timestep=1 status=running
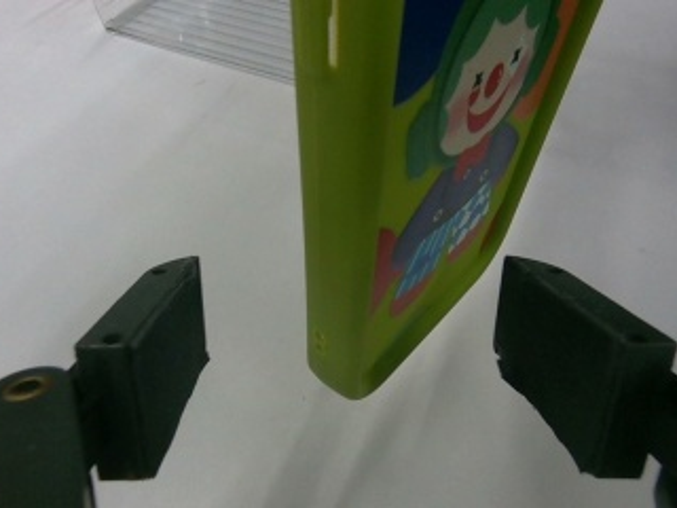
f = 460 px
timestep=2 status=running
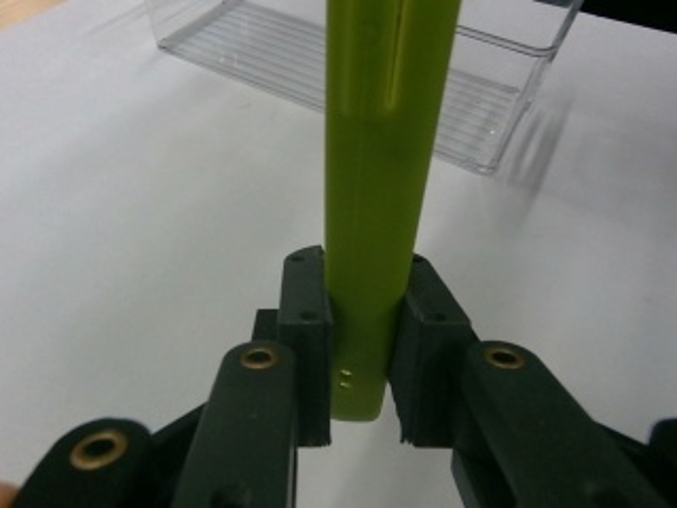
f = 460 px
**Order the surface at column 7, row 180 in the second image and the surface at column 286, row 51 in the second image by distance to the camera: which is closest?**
The surface at column 7, row 180 in the second image.

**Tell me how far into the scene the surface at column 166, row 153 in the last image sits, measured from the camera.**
About 261 mm.

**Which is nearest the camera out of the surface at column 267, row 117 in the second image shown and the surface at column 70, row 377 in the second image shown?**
The surface at column 70, row 377 in the second image shown.

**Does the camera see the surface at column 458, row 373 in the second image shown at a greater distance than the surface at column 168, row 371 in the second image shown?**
No.

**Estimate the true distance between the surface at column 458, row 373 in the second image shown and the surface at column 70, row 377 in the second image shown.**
About 166 mm.

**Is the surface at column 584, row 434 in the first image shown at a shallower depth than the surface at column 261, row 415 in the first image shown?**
Yes.

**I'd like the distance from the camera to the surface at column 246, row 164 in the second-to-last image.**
About 235 mm.

